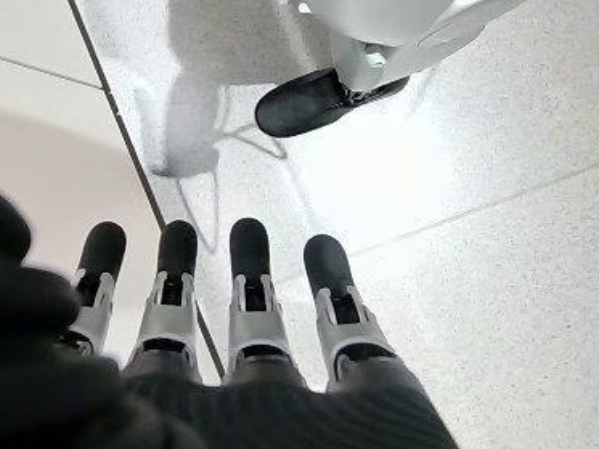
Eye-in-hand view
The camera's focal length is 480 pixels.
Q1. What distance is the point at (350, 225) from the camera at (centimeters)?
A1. 59.4 centimeters.

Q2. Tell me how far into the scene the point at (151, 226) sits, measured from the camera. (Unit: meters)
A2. 0.483 meters.

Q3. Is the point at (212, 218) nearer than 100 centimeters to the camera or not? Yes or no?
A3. Yes.

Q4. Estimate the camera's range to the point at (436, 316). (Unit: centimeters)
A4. 61.5 centimeters.

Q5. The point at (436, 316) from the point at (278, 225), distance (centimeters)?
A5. 20.5 centimeters.

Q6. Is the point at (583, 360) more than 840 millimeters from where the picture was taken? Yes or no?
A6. No.

